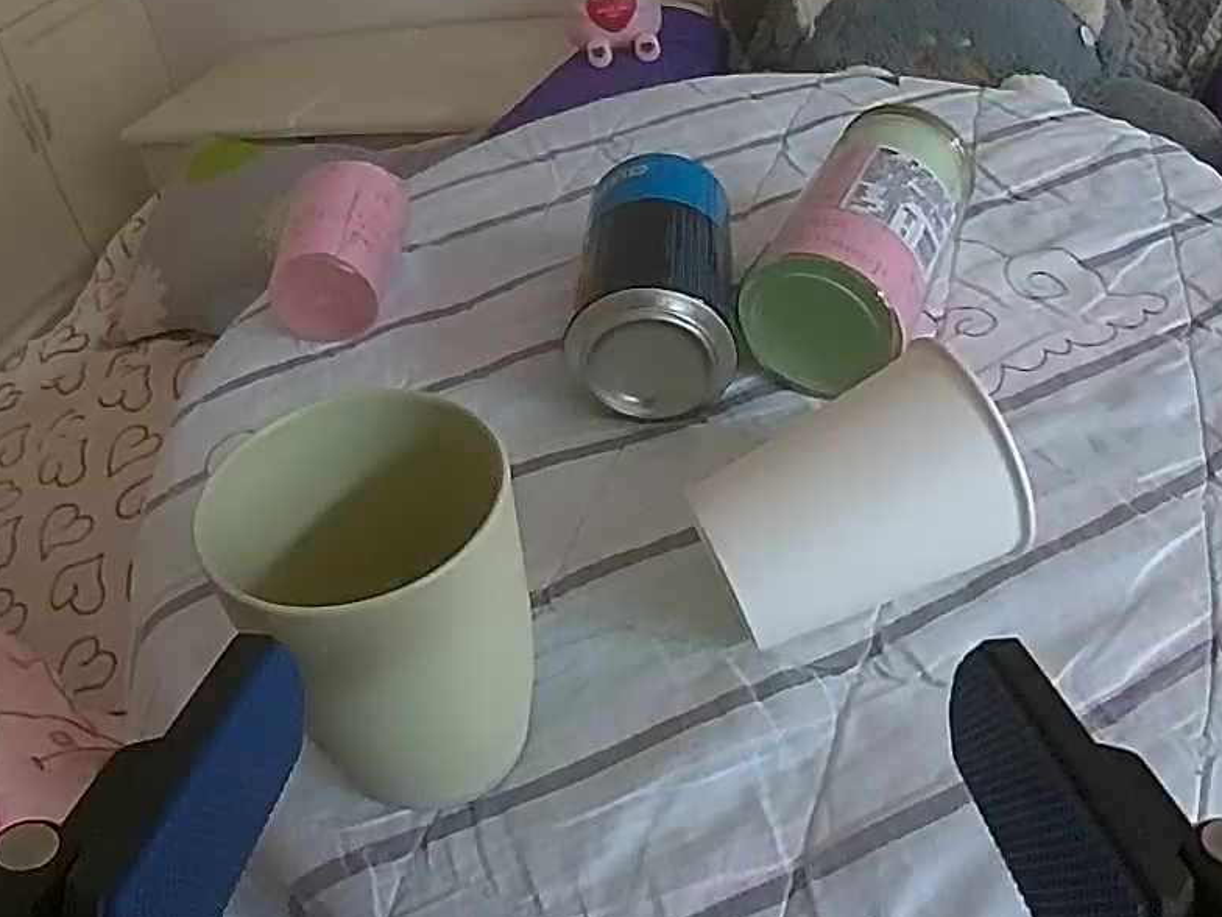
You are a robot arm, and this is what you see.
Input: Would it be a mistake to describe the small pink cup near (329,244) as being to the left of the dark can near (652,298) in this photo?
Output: no
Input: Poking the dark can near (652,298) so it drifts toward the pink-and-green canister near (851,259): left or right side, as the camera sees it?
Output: left
